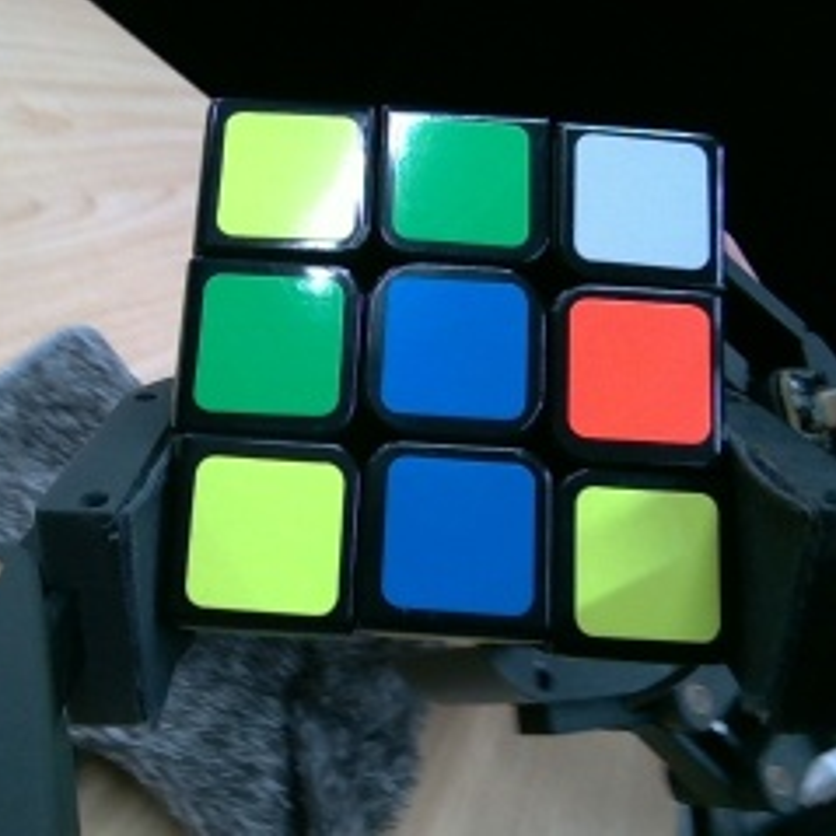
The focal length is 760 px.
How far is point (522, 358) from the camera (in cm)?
8.7
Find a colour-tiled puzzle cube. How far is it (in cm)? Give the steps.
Location: (449, 372)
Edge pixels: (181, 360), (718, 397)
Span in the image = sqrt((718 - 181)**2 + (397 - 360)**2) = 538 px
True span ~ 6.2 cm
Depth = focal length * true span / span in the image = 760 * 6.2 / 538 = 8.8 cm
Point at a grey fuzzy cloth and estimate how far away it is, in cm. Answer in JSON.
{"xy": [274, 753], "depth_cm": 18.3}
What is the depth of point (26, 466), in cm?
18.2
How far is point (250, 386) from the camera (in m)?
0.09
